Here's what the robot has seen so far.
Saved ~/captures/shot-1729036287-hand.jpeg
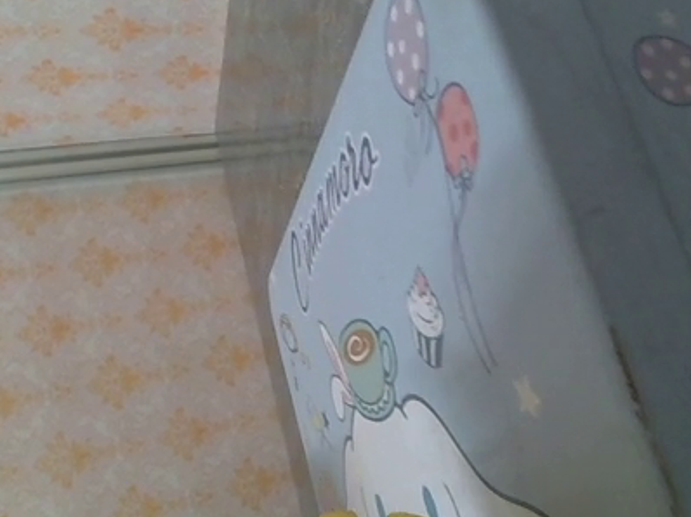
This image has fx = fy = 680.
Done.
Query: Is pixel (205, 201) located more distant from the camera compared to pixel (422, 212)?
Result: yes
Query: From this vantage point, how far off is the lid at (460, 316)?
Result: roughly 101mm
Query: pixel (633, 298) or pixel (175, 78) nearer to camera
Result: pixel (633, 298)
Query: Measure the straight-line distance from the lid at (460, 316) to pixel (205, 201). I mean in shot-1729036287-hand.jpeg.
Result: roughly 774mm
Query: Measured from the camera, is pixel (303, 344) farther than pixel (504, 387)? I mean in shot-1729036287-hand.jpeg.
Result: yes
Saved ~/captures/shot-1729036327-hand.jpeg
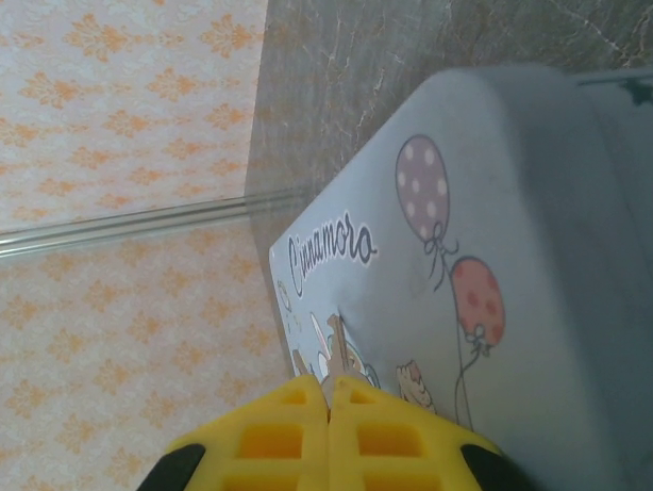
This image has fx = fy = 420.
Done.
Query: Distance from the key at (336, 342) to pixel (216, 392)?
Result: roughly 675mm
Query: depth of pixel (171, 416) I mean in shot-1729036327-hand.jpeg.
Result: roughly 705mm
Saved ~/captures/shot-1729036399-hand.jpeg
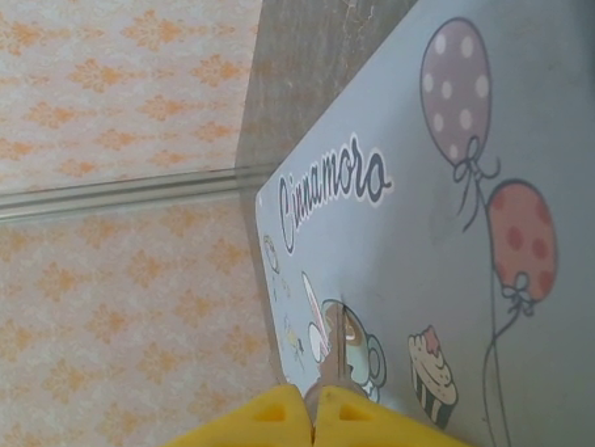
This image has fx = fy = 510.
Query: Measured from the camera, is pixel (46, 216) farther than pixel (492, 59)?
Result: yes
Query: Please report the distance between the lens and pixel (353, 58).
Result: roughly 279mm
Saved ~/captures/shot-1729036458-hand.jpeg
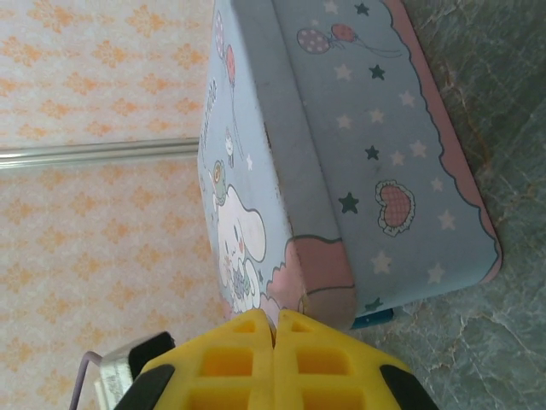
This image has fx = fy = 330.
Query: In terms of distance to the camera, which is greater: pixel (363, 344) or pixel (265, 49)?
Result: pixel (265, 49)
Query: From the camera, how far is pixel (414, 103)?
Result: roughly 117mm
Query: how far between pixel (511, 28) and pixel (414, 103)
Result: roughly 33mm
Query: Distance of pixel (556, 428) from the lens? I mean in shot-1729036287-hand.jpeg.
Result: roughly 81mm
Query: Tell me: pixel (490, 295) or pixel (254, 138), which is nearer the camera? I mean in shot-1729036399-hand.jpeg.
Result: pixel (490, 295)
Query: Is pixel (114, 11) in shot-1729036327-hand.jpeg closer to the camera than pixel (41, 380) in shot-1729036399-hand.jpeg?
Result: yes
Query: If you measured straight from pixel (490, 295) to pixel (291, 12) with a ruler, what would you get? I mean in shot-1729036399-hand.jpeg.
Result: roughly 353mm
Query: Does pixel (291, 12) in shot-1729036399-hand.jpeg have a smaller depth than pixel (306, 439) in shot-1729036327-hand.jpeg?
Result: no
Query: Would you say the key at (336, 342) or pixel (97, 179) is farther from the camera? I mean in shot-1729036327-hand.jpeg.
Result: pixel (97, 179)
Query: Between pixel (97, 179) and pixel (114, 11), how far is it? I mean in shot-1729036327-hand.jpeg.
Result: roughly 320mm
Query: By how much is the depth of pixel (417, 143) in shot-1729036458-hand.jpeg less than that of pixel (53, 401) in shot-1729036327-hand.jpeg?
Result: 562mm
